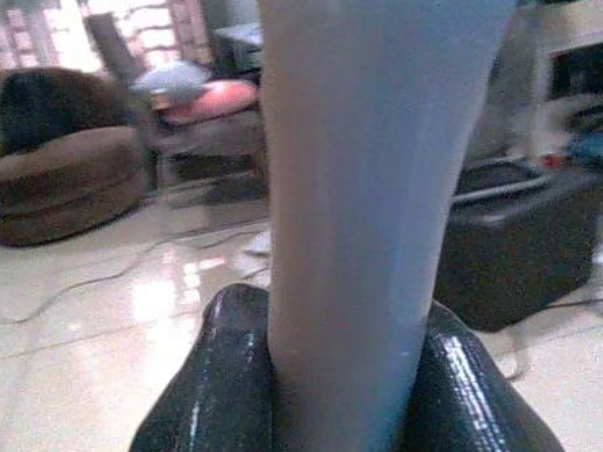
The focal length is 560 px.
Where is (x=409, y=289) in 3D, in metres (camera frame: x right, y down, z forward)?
(0.012, 0.007, 0.061)

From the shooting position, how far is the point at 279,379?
0.070 m

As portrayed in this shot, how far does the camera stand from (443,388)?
6.9 centimetres

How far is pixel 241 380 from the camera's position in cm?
6.5

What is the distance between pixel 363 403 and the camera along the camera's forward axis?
0.219 feet

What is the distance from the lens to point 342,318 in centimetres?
6.1

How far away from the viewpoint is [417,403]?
72 millimetres

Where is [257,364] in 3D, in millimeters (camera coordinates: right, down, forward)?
(-6, 18, 69)

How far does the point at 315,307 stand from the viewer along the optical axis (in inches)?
2.42

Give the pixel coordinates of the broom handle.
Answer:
(366, 209)

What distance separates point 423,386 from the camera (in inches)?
2.81
